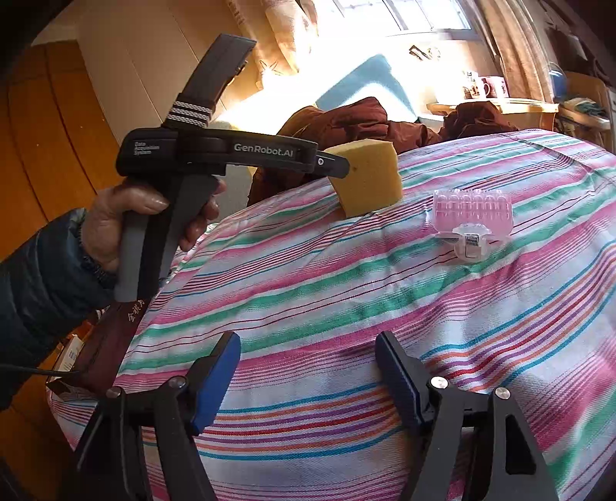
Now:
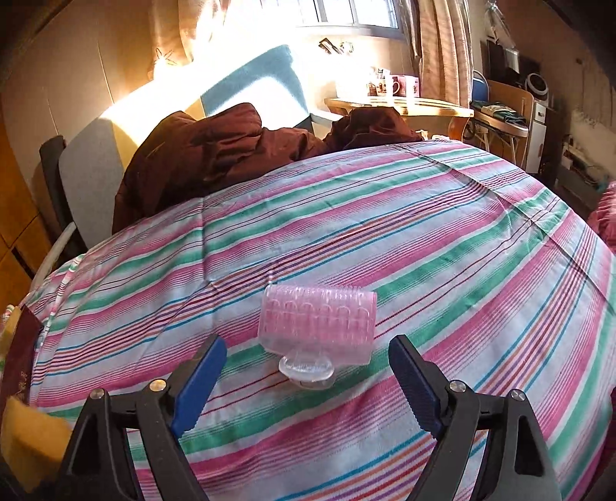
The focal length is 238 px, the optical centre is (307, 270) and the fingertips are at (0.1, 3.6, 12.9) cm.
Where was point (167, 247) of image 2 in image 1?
[321, 201]
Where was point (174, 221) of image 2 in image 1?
[323, 186]
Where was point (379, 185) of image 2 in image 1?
[492, 158]
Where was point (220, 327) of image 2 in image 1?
[389, 235]
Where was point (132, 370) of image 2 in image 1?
[297, 272]
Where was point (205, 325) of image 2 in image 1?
[375, 236]
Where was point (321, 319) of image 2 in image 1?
[476, 204]
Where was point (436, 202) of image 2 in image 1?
[536, 167]
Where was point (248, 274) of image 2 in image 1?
[406, 206]
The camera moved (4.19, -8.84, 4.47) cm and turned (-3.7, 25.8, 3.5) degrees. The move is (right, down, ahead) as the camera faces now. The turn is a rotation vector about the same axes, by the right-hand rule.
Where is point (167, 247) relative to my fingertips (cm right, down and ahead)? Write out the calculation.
In image 1: (321, 201)
Lens distortion: large, but it has little effect on this depth
Corrected for the turn = (321, 201) rotated by (3.7, -25.8, -3.5) degrees = (202, 180)
Shift in y = 180 − 247 = -67 px
Pixels from centre = 180 − 270 = -90 px
Depth = (focal length × move down − pixels from centre × move ahead) / shift = (238 × (-8.84) − (-90) × 4.47) / (-67) = (-2103.92 − (-402.3)) / (-67) = -1701.62 / (-67) = 25.4 cm
Right of the camera ≈ -17.1 cm
Down from the camera ≈ -2.9 cm
Offset = (right, down, depth) − fingertips = (-17.1, -2.9, 25.4) − (0.1, 3.6, 12.9) = (-17.2, -6.5, 12.5) cm
Would the fingertips close on that exact spot? no
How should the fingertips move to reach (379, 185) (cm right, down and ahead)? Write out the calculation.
In image 1: (492, 158)
Lens distortion: too large to triangulate
Depth ≈ 27.4 cm
Right of the camera ≈ 9.1 cm
Down from the camera ≈ -10.7 cm
Offset = (right, down, depth) − fingertips = (9.1, -10.7, 27.4) − (0.1, 3.6, 12.9) = (9.0, -14.3, 14.5) cm
Would the fingertips close on that exact spot? no
